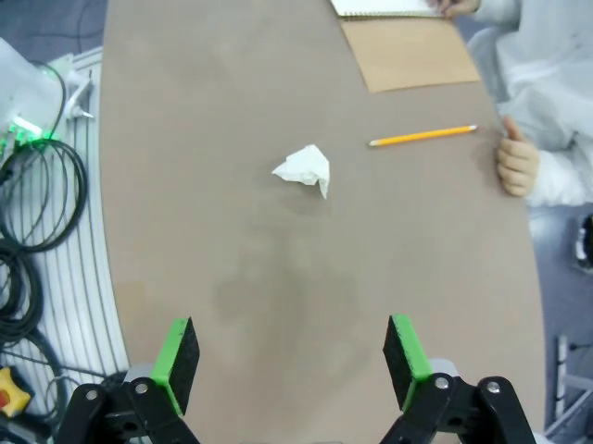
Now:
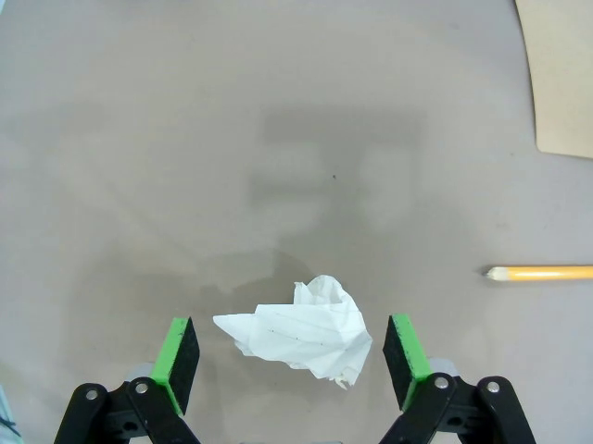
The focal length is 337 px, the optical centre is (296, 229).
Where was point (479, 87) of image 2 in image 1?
[342, 82]
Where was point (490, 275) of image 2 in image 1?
[370, 144]
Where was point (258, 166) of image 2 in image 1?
[269, 128]
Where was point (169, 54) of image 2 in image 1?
[221, 96]
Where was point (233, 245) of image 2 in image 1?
[267, 158]
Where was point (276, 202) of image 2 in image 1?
[279, 138]
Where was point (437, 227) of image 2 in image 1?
[342, 133]
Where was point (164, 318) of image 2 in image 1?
[242, 197]
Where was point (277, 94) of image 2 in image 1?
[269, 103]
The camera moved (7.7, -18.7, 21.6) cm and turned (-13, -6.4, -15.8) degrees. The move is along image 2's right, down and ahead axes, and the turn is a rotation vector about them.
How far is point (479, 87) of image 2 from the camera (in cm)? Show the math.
In image 1: (342, 82)
Lens distortion: too large to triangulate
Depth by eye ≈ 14.9 cm
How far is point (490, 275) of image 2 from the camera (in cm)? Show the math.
In image 1: (370, 144)
Lens distortion: too large to triangulate
Depth by eye ≈ 15.7 cm
